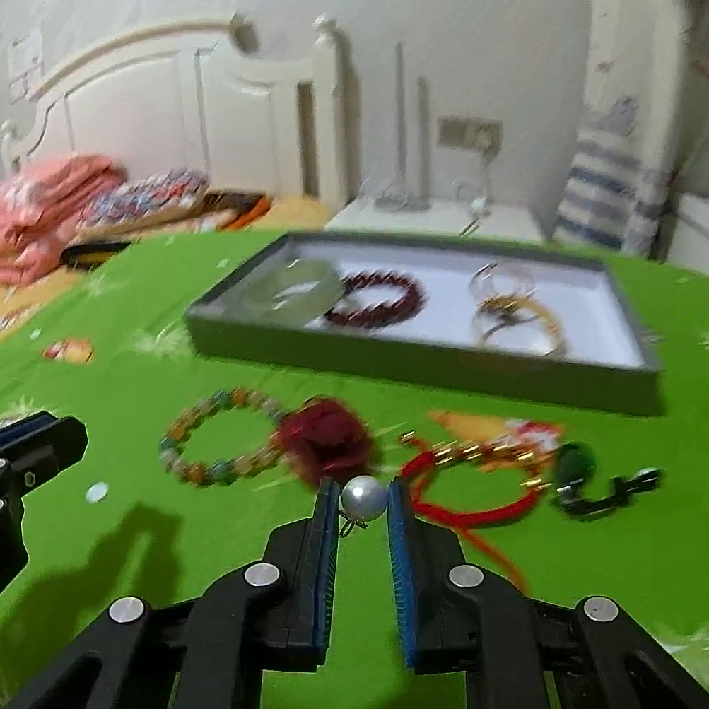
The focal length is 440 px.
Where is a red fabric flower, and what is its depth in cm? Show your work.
Position in the image: (324, 440)
Edge pixels: (289, 463), (362, 423)
Span in pixels = √((362 − 289)² + (463 − 423)²) = 83 px
Physical span ≈ 3.7 cm
Depth = focal length × physical span / span in pixels = 440 × 3.7 / 83 = 19.6 cm
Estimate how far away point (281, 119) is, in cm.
107.2
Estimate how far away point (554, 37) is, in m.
0.794
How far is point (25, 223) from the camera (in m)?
0.891
